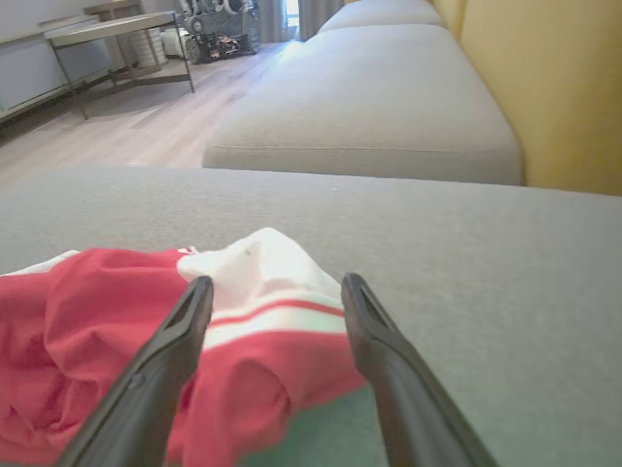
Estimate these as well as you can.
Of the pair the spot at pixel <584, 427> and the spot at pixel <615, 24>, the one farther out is the spot at pixel <615, 24>.
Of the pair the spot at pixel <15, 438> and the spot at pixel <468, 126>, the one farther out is the spot at pixel <468, 126>.
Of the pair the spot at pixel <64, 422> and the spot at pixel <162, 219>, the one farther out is the spot at pixel <162, 219>.
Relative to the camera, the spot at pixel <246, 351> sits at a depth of 111 mm.
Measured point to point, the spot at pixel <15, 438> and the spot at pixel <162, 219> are 223 mm apart.
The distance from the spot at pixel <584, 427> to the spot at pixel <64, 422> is 264 mm.
